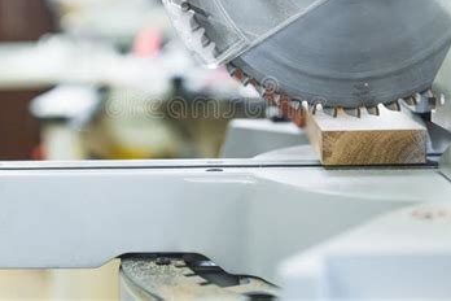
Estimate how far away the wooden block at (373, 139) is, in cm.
131.8
